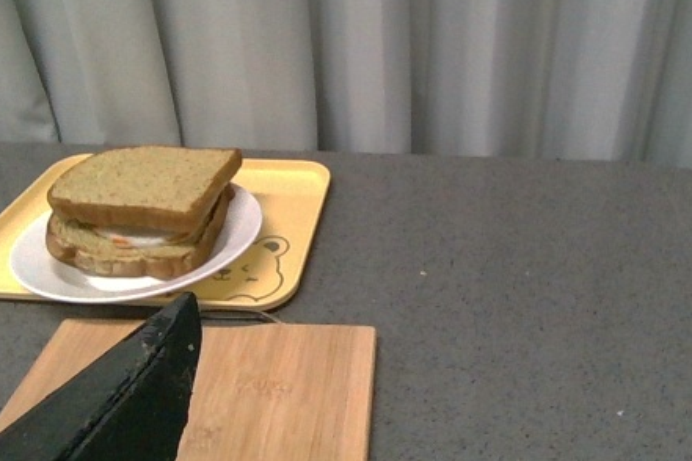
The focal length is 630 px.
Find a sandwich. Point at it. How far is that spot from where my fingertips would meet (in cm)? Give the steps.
Where the fingertips would meet: pixel (442, 309), depth ~ 10.0 cm
Sandwich: pixel (138, 209), depth ~ 48.7 cm
Ahead = object depth - fingertip depth = 48.7 - 10.0 = 38.7 cm
Right of the fingertips ~ -20.6 cm
Down from the fingertips ~ 0.9 cm
Total distance = sqrt(ahead**2 + right**2 + down**2) = sqrt(38.7**2 + (-20.6)**2 + 0.9**2) = 43.9 cm
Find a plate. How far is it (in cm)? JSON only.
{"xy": [49, 278], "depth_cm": 49.3}
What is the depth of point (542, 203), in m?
0.637
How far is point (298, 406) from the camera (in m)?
0.402
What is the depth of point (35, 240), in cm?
53.8
